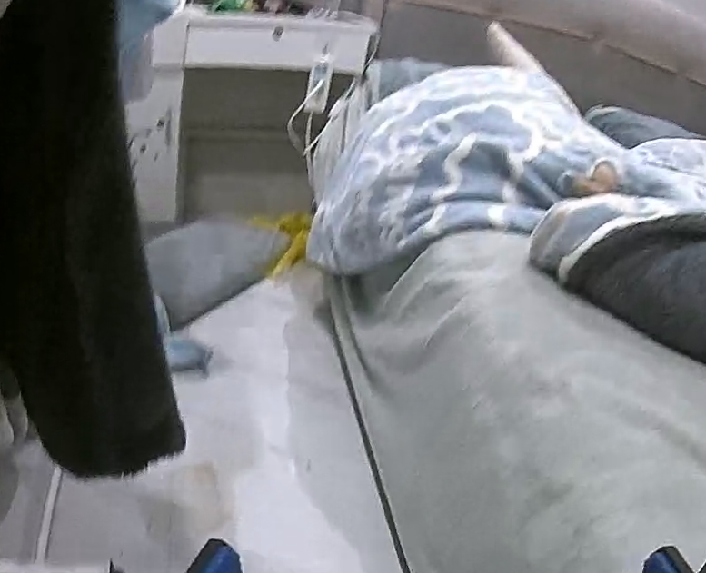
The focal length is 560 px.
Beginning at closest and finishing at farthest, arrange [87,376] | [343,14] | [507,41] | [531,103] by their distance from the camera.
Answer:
[87,376], [531,103], [507,41], [343,14]

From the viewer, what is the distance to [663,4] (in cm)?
164.6

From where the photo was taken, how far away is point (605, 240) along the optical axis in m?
0.499

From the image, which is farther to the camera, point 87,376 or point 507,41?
point 507,41

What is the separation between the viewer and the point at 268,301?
4.466ft

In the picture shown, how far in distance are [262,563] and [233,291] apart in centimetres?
76.9

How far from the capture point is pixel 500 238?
2.196 ft

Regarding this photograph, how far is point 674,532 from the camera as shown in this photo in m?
0.281

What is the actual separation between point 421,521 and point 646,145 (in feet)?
4.497

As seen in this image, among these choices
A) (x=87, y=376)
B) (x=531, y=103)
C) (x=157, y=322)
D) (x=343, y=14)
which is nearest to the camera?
(x=87, y=376)

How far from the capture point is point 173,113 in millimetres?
1407

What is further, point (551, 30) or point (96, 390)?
point (551, 30)

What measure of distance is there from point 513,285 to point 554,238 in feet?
0.220

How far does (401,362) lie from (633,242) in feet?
1.139

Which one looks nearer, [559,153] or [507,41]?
[559,153]

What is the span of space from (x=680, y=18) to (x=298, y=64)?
1405mm

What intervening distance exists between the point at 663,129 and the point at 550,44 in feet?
1.535

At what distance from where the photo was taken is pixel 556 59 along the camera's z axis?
161.4cm

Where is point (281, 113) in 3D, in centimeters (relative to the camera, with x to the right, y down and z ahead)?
(-23.1, -54.2, 167.1)

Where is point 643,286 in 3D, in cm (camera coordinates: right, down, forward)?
(27.1, -0.9, 47.6)

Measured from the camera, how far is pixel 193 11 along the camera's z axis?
1337 mm

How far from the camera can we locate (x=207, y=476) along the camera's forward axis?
0.837m

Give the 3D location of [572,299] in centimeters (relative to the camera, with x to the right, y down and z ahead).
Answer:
(22.1, 0.8, 53.5)
